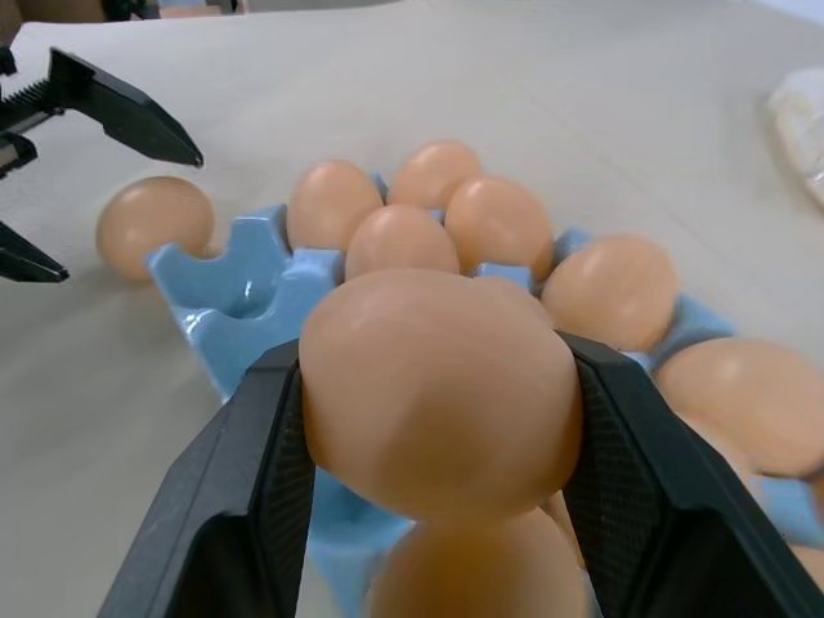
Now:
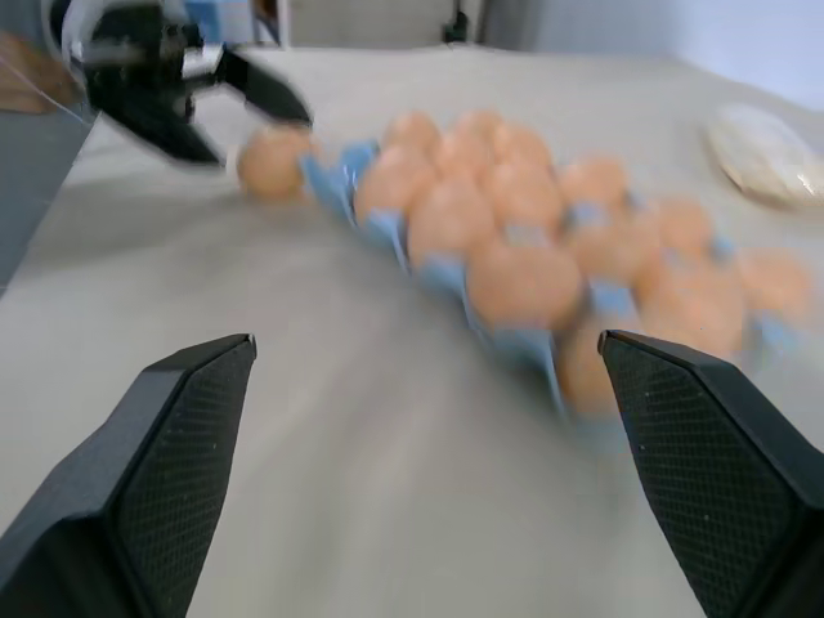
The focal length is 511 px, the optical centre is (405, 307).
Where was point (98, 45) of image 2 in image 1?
out of view
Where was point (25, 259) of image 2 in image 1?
out of view
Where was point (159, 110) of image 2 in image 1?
out of view
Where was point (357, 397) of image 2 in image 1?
out of view
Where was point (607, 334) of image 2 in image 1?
on the gripper
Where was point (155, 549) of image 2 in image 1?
on the gripper
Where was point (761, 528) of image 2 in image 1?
on the gripper
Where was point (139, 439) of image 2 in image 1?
on the gripper
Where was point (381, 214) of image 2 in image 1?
hidden
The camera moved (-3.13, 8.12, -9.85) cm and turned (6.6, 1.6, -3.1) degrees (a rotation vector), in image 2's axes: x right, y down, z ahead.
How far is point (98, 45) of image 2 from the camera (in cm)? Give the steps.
Match in image 1: out of view, so can't triangulate
Depth ~ 26.4 cm
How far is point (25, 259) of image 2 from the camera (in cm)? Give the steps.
Match in image 1: out of view, so can't triangulate
Depth ~ 27.4 cm
